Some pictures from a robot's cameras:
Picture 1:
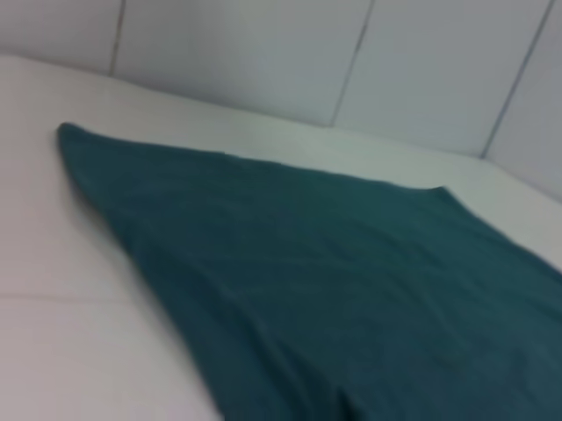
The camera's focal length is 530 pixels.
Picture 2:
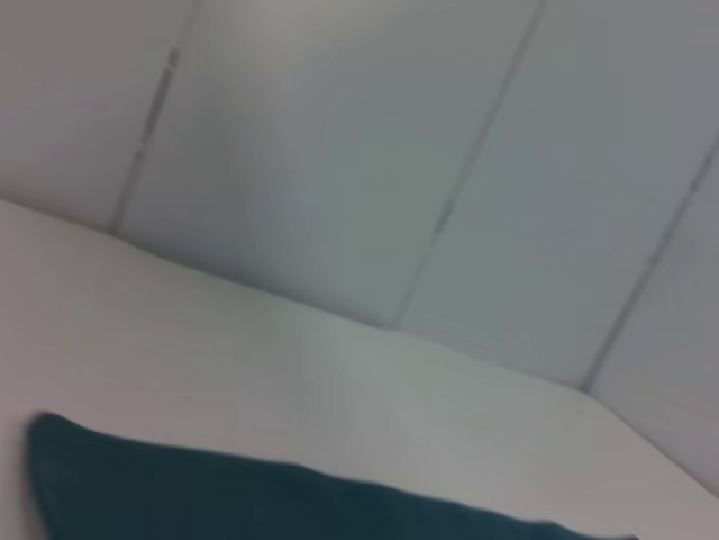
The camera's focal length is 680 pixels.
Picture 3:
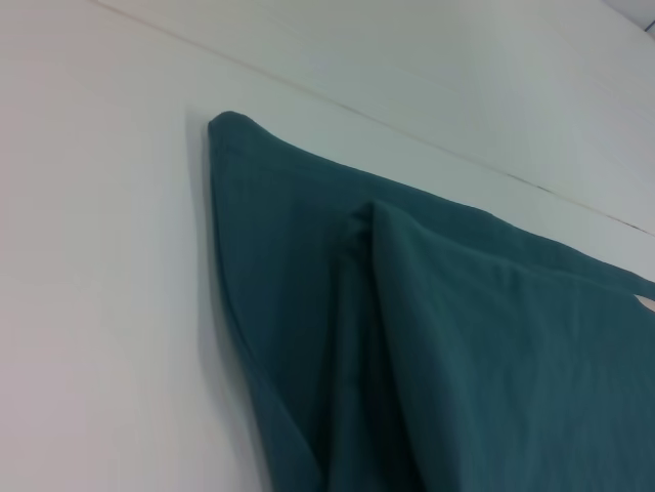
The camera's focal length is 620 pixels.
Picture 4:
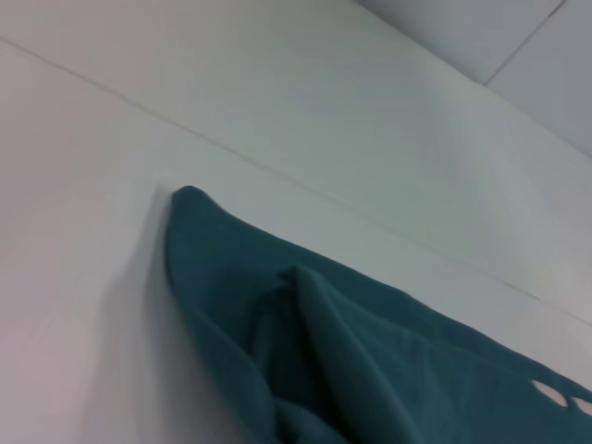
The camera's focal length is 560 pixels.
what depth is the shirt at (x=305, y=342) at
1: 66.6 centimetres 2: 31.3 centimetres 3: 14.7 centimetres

2

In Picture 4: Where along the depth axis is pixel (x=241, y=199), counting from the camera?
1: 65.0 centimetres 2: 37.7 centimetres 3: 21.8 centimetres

2

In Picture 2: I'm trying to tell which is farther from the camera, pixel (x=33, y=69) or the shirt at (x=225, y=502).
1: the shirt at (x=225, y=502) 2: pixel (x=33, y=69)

2

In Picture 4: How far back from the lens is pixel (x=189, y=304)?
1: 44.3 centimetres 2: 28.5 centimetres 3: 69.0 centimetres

2

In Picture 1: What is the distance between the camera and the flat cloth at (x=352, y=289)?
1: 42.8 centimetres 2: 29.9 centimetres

1

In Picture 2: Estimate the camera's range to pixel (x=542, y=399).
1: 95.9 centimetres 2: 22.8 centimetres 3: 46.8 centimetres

1

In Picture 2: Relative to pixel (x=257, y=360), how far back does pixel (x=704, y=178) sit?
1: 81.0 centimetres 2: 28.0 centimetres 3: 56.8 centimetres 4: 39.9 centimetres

4

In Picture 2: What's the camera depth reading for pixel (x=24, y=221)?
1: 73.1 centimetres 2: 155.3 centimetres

1

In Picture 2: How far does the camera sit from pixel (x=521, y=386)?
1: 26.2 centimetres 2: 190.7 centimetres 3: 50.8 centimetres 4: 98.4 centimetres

4

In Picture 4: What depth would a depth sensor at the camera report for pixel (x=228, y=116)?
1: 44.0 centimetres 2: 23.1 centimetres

1

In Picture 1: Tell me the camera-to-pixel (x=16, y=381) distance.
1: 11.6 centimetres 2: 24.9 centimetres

2

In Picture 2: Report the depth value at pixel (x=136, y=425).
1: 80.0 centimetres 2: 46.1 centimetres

2

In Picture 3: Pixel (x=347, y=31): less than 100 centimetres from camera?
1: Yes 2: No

1

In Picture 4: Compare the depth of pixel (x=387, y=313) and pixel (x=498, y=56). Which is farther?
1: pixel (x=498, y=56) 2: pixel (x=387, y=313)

1

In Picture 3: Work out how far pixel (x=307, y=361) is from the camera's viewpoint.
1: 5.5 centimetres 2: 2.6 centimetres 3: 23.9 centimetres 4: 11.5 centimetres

3

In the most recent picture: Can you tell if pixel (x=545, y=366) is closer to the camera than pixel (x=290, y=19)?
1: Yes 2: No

1

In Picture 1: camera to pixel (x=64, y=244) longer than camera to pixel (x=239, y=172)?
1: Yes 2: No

2

